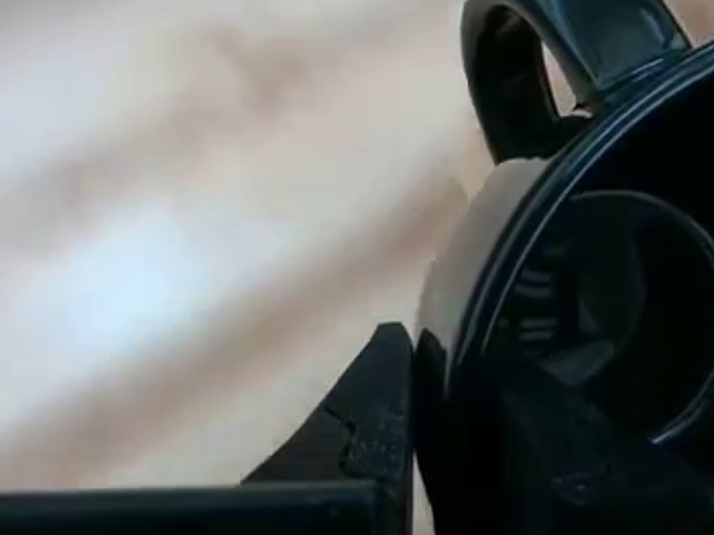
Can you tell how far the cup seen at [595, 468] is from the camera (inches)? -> 2.4 in
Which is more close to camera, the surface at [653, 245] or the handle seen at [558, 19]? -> the handle seen at [558, 19]
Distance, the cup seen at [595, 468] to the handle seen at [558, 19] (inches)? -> 2.9 in
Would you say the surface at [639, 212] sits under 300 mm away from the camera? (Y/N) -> Y
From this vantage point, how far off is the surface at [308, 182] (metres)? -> 0.337 m
